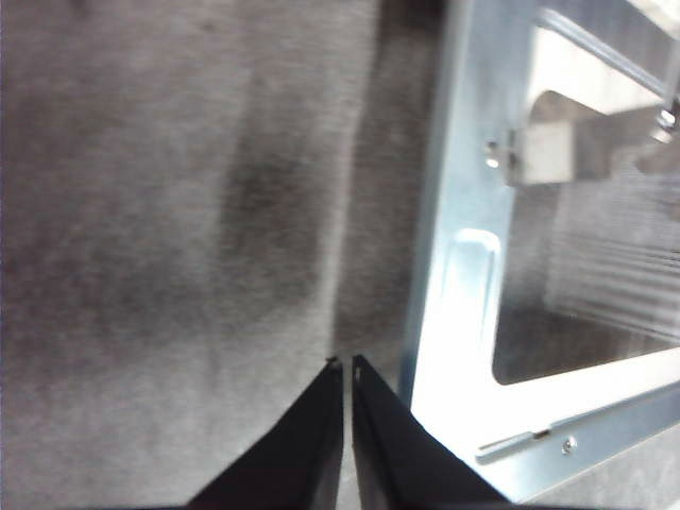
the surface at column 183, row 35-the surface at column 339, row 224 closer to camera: the surface at column 183, row 35
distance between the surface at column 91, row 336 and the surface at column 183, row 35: 7.4 centimeters
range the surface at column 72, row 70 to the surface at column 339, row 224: 7.8 centimeters
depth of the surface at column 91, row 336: 11.3 centimeters
